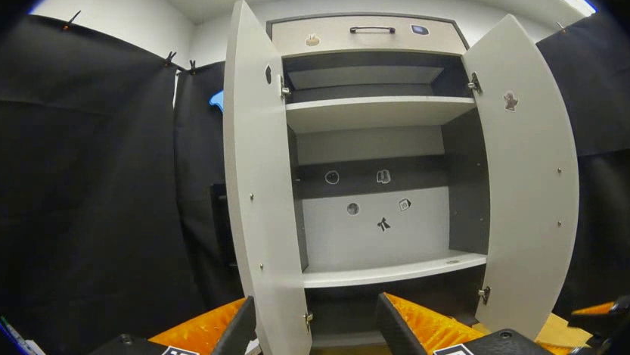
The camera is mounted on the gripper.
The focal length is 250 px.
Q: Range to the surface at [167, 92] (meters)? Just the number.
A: 0.876
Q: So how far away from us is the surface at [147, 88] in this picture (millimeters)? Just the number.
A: 762
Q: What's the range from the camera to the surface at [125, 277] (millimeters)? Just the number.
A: 559
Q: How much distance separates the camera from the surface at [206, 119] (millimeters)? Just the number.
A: 979
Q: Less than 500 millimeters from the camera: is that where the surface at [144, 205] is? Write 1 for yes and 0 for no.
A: 0
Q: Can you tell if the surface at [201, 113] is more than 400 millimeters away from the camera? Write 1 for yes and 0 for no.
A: 1
